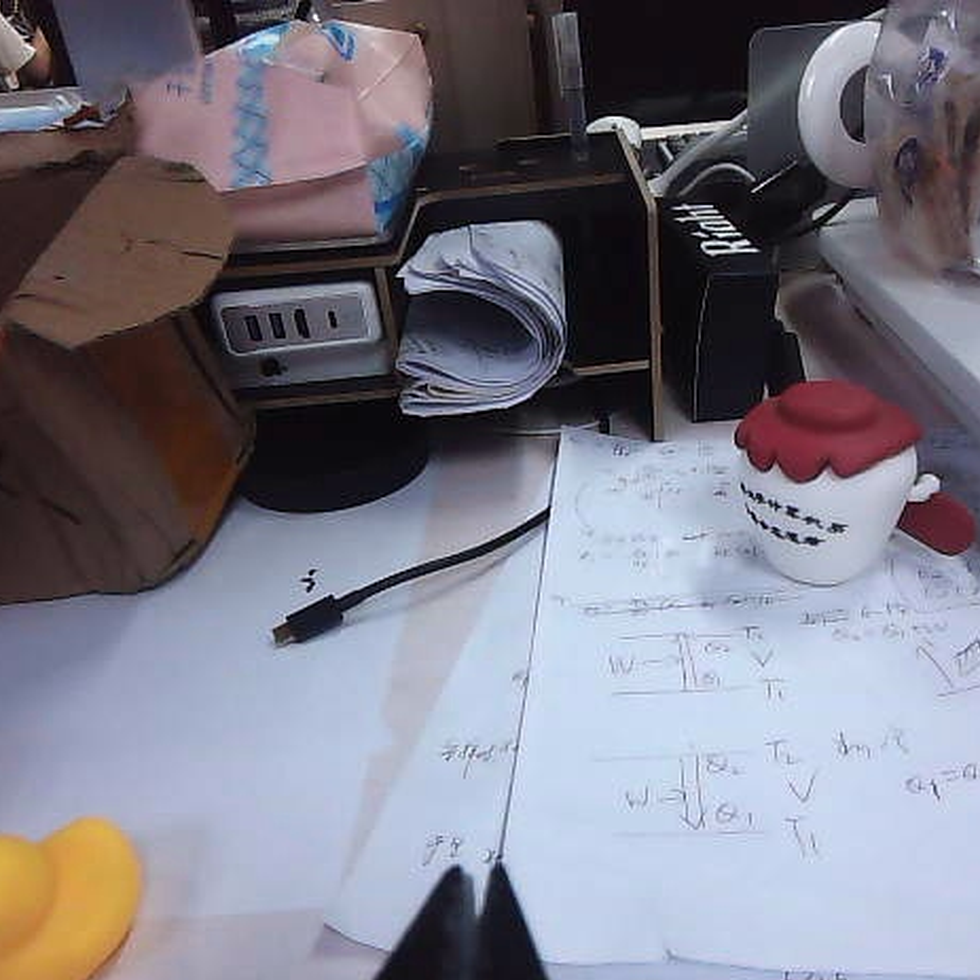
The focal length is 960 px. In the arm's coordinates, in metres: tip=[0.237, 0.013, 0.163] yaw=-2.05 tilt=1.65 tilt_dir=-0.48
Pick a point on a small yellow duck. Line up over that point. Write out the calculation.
Small yellow duck: pixel (26, 919)
Where the gripper would land: below the picture
Offset right in the picture ~ -0.138 m
Offset up in the picture ~ 0.095 m
Picture right, in the arm's axes = (cos(yaw), sin(yaw)) = (cos(-2.05), sin(-2.05)) = (-0.461, -0.887)
Picture up, in the arm's axes = (-sin(yaw), cos(yaw)) = (0.887, -0.461)
Move = offset right * picture right + offset up * picture up = -0.138 * (-0.461, -0.887) + 0.095 * (0.887, -0.461) = (0.148, 0.079) m
Target = tip + move = (0.237, 0.013) + (0.148, 0.079) = (0.385, 0.092) m
Length of the move = sqrt(0.148**2 + 0.079**2) = 0.168 m
Lined up to begin with (within 0.02 m)? 0.168 >= 0.02, so no
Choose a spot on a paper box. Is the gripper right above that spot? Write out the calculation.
Paper box: pixel (68, 439)
Where the gripper would land: below the picture
Offset right in the picture ~ -0.188 m
Offset up in the picture ~ 0.257 m
Picture right, in the arm's axes = (cos(yaw), sin(yaw)) = (cos(-2.05), sin(-2.05)) = (-0.461, -0.887)
Picture up, in the arm's axes = (-sin(yaw), cos(yaw)) = (0.887, -0.461)
Move = offset right * picture right + offset up * picture up = -0.188 * (-0.461, -0.887) + 0.257 * (0.887, -0.461) = (0.315, 0.048) m
Target = tip + move = (0.237, 0.013) + (0.315, 0.048) = (0.552, 0.061) m
Length of the move = sqrt(0.315**2 + 0.048**2) = 0.319 m
Lined up (within 0.02 m)? 0.319 >= 0.02, so no
